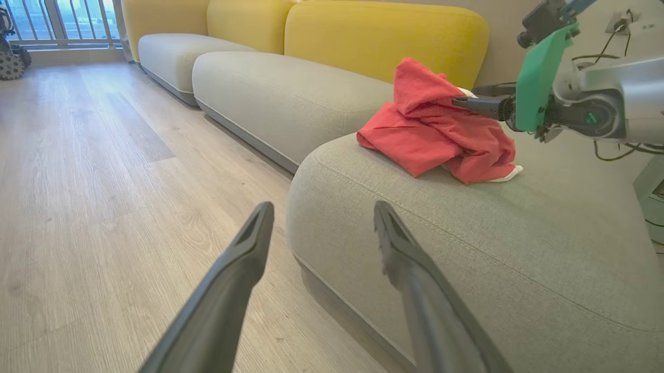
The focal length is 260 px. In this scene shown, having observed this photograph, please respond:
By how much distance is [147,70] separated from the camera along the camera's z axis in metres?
2.086

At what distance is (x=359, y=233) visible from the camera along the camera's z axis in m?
0.392

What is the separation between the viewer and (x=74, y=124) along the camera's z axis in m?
1.234

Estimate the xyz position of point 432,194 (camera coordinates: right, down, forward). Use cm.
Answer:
(14.8, 2.3, 36.3)

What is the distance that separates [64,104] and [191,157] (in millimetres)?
1121

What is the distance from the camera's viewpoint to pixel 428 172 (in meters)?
0.400

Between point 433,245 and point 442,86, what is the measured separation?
0.735 ft

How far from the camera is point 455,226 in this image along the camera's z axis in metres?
0.324

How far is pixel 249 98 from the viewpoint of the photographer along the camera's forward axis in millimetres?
1037

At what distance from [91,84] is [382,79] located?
2168 millimetres

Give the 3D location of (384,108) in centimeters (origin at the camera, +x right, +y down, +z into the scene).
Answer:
(9.5, -12.2, 43.9)

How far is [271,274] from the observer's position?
2.072ft

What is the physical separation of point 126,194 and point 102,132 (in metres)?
0.625

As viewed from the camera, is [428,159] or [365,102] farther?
[365,102]

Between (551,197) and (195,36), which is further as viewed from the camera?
(195,36)

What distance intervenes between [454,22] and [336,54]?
0.616 m

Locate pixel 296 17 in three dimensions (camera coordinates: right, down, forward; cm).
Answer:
(-20.1, -99.4, 154.7)

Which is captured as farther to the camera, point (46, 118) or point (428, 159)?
point (46, 118)

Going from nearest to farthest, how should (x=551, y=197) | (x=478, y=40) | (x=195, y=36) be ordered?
(x=551, y=197), (x=478, y=40), (x=195, y=36)

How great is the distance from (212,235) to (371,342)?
1.639 ft

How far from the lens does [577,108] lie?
0.863 ft

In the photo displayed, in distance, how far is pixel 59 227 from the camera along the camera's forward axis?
674 millimetres

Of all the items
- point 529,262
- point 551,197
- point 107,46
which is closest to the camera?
point 529,262
